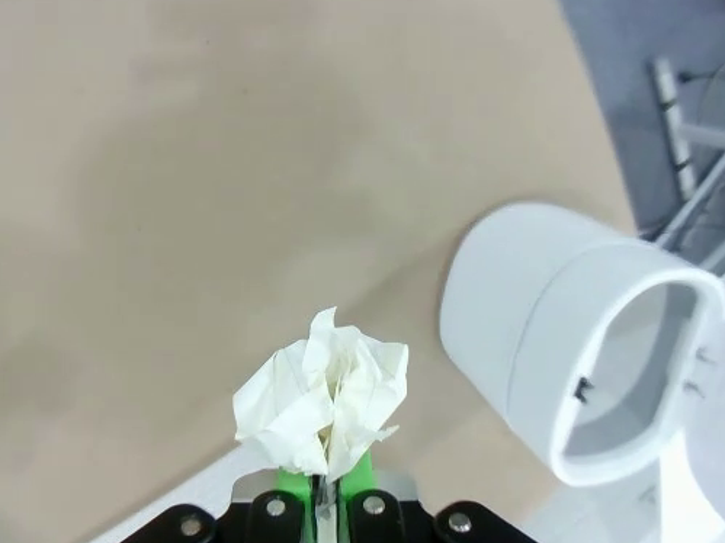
At what distance from the camera does the surface at <50, 465> appear in millimeters? -> Around 305 millimeters.
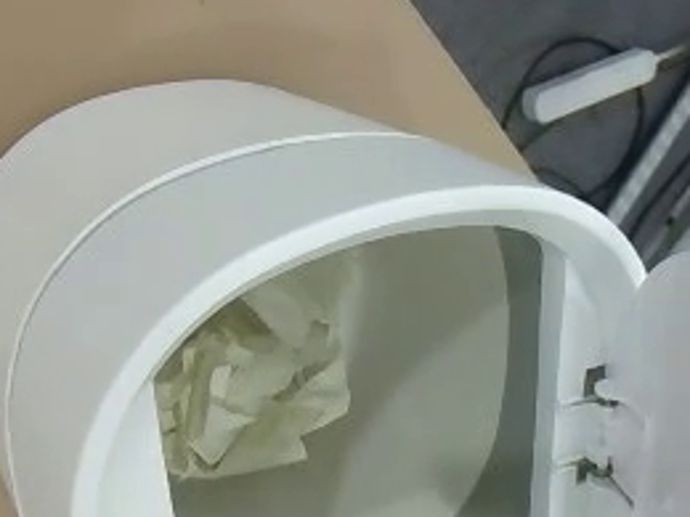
At what distance from the camera does the surface at <500, 499> appear in millimeters? -> Around 248 millimeters.
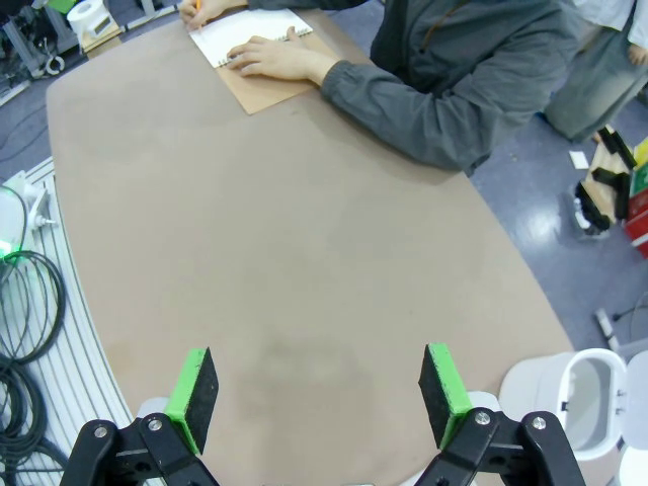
At what distance from the camera does the paper seen at <249, 24> appear in millimeters? -> Around 630 millimeters.
